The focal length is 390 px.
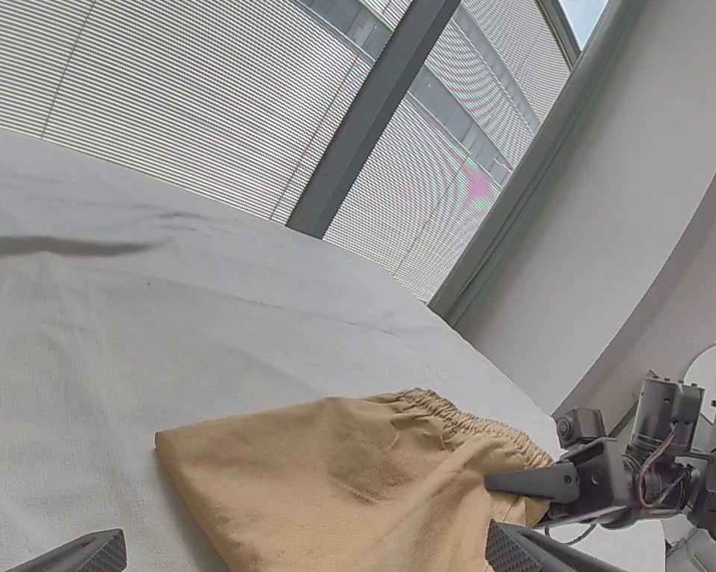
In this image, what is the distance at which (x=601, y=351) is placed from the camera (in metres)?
1.757

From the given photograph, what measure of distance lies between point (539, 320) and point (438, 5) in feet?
4.938

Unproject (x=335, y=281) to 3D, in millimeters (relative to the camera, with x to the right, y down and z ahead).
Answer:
(-57, -12, 1006)

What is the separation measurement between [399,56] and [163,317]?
4.504 ft

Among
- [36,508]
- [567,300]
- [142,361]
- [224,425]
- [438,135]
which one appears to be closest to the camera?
[36,508]

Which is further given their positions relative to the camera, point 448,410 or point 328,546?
point 448,410

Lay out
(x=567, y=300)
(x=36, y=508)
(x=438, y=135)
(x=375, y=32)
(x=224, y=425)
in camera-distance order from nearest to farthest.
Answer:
(x=36, y=508) < (x=224, y=425) < (x=375, y=32) < (x=438, y=135) < (x=567, y=300)

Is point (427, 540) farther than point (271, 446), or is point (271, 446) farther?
point (271, 446)

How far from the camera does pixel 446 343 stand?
3.604ft

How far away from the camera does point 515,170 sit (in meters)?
2.000

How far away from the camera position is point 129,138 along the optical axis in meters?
1.001

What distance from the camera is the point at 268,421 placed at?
27.7 centimetres

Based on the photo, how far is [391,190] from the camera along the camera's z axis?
1.670m

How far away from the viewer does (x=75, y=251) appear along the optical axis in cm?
40.8

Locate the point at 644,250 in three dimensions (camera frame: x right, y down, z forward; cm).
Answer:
(141.4, -21.1, 172.3)

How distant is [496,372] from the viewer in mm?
1178

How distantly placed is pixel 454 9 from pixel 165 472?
1.713 m

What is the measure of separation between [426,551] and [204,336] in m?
0.334

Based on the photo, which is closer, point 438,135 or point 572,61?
point 438,135

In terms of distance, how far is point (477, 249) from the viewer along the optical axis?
205.2 centimetres

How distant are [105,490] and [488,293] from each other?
2.130 m

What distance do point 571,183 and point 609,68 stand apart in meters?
0.754

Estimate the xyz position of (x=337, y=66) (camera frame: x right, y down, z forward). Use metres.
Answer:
(-0.054, -0.790, 1.320)
